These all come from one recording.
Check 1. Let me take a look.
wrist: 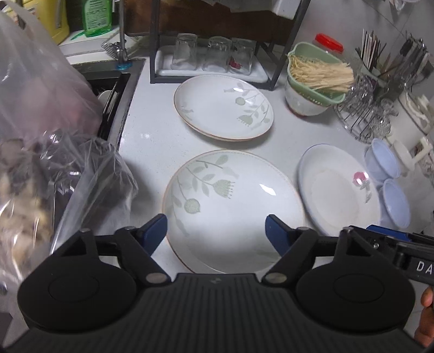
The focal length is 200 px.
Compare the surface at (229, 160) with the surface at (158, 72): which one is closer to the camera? the surface at (229, 160)
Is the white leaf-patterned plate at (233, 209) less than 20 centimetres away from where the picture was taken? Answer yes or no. no
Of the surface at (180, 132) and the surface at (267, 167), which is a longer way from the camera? the surface at (180, 132)
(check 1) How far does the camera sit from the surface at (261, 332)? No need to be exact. approximately 4 centimetres
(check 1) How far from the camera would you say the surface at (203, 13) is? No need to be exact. approximately 35 centimetres
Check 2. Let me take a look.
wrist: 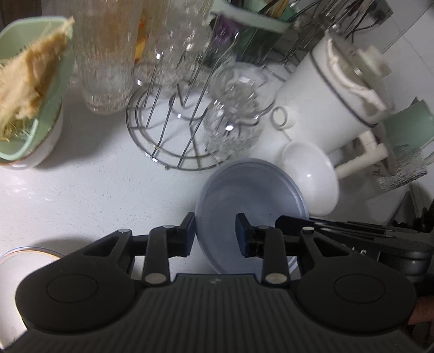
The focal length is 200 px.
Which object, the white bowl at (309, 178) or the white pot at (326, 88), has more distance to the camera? the white bowl
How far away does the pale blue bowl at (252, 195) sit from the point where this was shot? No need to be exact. approximately 20 centimetres
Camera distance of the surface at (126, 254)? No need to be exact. approximately 8 centimetres
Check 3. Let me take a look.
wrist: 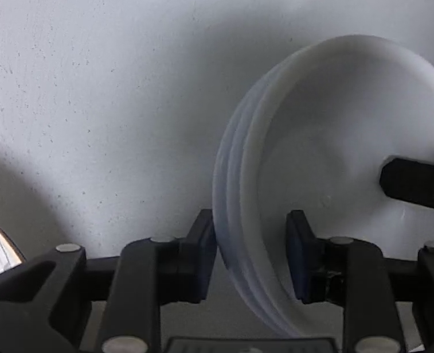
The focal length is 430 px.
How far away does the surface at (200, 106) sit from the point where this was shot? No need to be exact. approximately 29 centimetres
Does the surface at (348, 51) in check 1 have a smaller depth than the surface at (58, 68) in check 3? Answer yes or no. no
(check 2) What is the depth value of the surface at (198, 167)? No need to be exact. approximately 26 centimetres
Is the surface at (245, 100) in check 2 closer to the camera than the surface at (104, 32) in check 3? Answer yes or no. yes
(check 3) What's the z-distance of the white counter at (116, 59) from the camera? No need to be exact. approximately 27 centimetres
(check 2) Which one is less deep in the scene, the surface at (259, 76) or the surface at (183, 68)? the surface at (259, 76)
